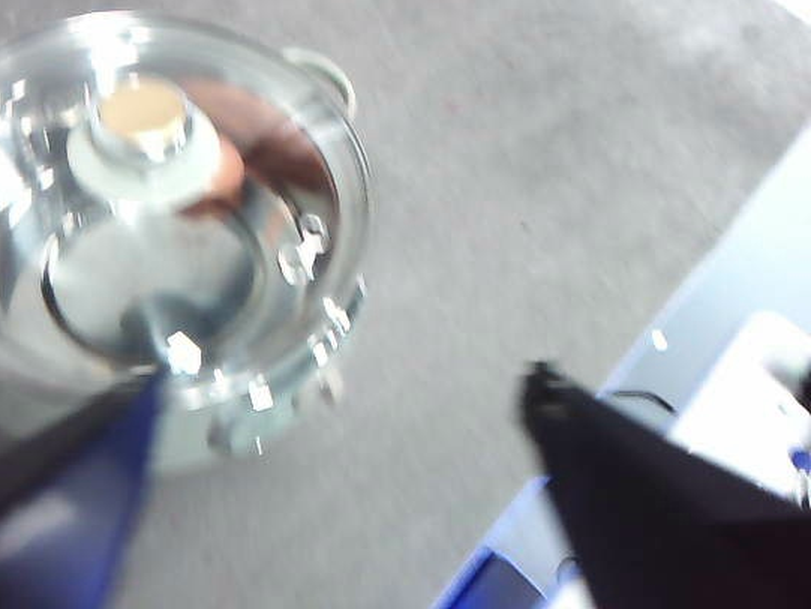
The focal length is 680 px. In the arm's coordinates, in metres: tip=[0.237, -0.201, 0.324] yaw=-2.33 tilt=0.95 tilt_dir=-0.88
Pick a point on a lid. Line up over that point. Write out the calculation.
Lid: pixel (129, 192)
Where the gripper would land: (255, 598)
Error right in the image: about -0.078 m
Error up in the image: about 0.152 m
Image right, in the arm's axes = (cos(yaw), sin(yaw)) = (cos(-2.33), sin(-2.33)) = (-0.688, -0.725)
Image up, in the arm's axes = (-sin(yaw), cos(yaw)) = (0.725, -0.688)
Move = error right * image right + error up * image up = -0.078 * (-0.688, -0.725) + 0.152 * (0.725, -0.688) = (0.164, -0.048) m
Goal = tip + move = (0.237, -0.201) + (0.164, -0.048) = (0.401, -0.249) m
Length of the move = sqrt(0.164^2 + (-0.048)^2) = 0.171 m
Lined up to begin with (within 0.02 m)? 0.171 >= 0.02, so no
